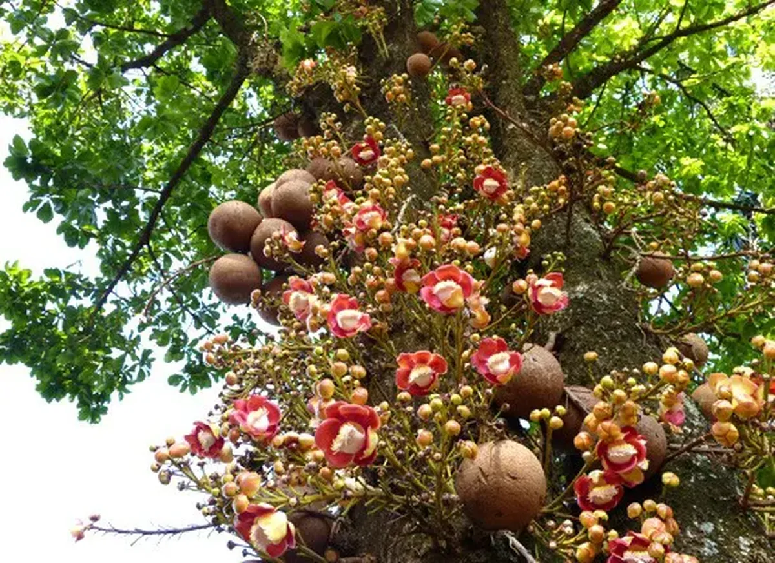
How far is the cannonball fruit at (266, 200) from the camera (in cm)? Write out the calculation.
Opposite edges: (270, 183), (267, 217)
Real span ≈ 13.4 cm
Apparent span = √((270 - 267)² + (217 - 183)²) = 34 px
Focal length ≈ 760 px
Distance from the camera = focal length × real span / apparent span = 760 × 13.4 / 34 = 299.5 cm
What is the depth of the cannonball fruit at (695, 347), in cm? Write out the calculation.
Opposite edges: (679, 337), (707, 361)
Real span ≈ 12.2 cm
Apparent span = √((707 - 679)² + (361 - 337)²) = 37 px
Distance from the camera = focal length × real span / apparent span = 760 × 12.2 / 37 = 250.6 cm
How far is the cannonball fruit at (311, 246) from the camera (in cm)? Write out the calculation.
Opposite edges: (316, 231), (308, 265)
Real span ≈ 12.8 cm
Apparent span = √((316 - 308)² + (265 - 231)²) = 35 px
Distance from the camera = focal length × real span / apparent span = 760 × 12.8 / 35 = 277.9 cm
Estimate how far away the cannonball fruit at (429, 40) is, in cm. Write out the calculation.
Opposite edges: (417, 42), (439, 42)
Real span ≈ 10.6 cm
Apparent span = 439 - 417 = 22 px
Distance from the camera = focal length × real span / apparent span = 760 × 10.6 / 22 = 366.2 cm
